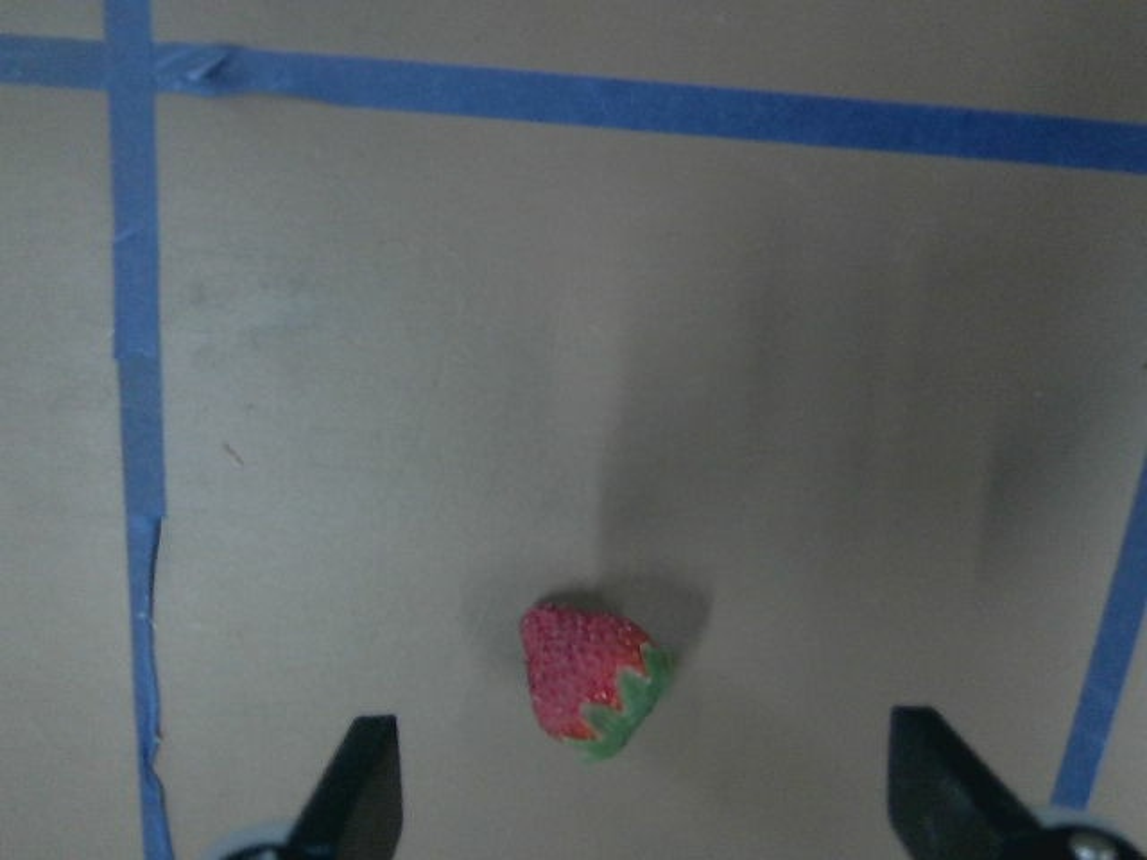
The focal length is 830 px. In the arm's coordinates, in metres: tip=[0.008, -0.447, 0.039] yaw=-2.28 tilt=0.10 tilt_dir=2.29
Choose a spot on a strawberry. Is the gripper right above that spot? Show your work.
Strawberry: at (599, 672)
Going straight down, the gripper lands at: (635, 687)
Gap right in the image ≈ -0.007 m
Gap up in the image ≈ 0.002 m
Image right, in the arm's axes = (cos(yaw), sin(yaw)) = (cos(-2.28), sin(-2.28)) = (-0.651, -0.759)
Image up, in the arm's axes = (-sin(yaw), cos(yaw)) = (0.759, -0.651)
Move = gap right * image right + gap up * image up = -0.007 * (-0.651, -0.759) + 0.002 * (0.759, -0.651) = (0.006, 0.004) m
Target = tip + move = (0.008, -0.447) + (0.006, 0.004) = (0.014, -0.443) m
Length of the move = sqrt(0.006^2 + 0.004^2) = 0.007 m
Lined up (within 0.02 m)? 0.007 < 0.02, so yes
